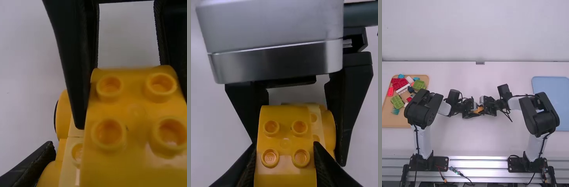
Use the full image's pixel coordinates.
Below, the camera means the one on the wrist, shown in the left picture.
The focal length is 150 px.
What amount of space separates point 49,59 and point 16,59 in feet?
0.12

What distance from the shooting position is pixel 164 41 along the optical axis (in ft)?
0.24

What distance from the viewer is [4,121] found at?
12.1cm

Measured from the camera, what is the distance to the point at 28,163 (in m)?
0.08

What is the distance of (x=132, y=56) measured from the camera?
0.15 m

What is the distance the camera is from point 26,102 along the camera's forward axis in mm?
129

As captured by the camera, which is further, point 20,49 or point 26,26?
point 26,26

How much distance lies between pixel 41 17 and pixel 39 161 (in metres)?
0.19

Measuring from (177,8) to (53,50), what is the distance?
123 millimetres

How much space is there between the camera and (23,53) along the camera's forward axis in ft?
0.54

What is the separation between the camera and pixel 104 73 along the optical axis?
0.214 feet

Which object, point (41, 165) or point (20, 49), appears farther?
point (20, 49)

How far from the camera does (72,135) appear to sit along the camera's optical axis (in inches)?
2.79

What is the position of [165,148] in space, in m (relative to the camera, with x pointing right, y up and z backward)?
(0.021, -0.016, -0.044)

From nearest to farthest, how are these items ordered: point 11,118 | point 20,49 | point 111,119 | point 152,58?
1. point 111,119
2. point 11,118
3. point 152,58
4. point 20,49

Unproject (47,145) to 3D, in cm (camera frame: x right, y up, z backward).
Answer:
(-2.8, -3.1, -9.3)

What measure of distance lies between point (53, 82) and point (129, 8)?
0.15 meters

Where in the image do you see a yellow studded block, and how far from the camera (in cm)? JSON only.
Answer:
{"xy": [137, 113], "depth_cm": 5.3}
